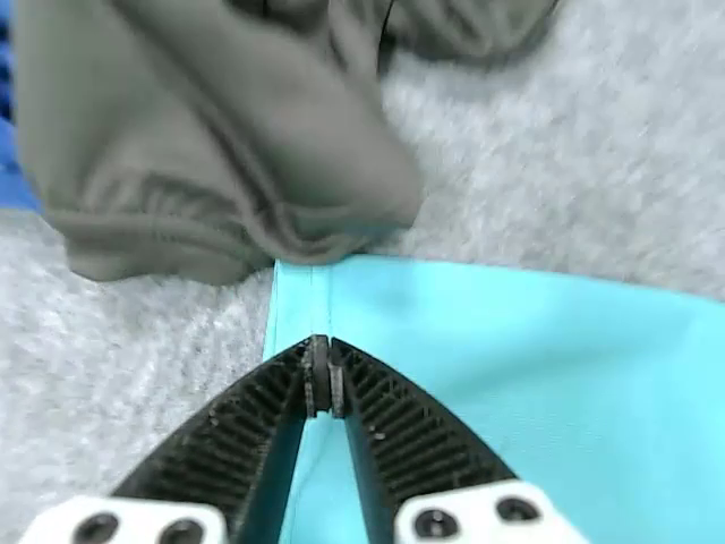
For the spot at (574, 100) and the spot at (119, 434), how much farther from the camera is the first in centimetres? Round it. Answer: 3 cm
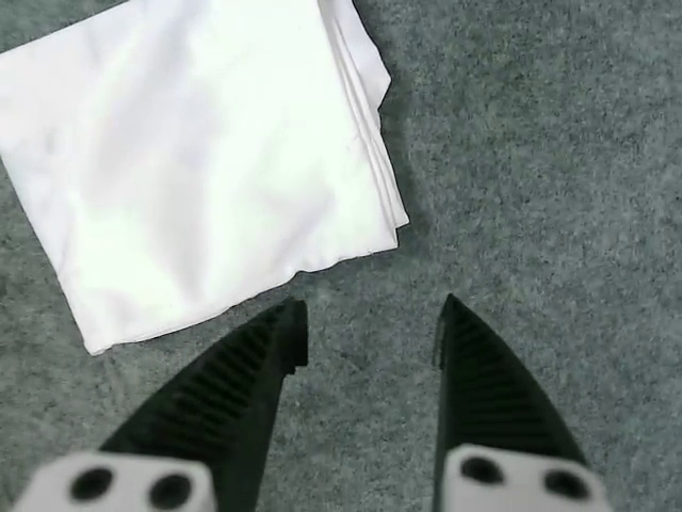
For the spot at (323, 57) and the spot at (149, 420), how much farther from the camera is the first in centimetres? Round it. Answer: 13 cm
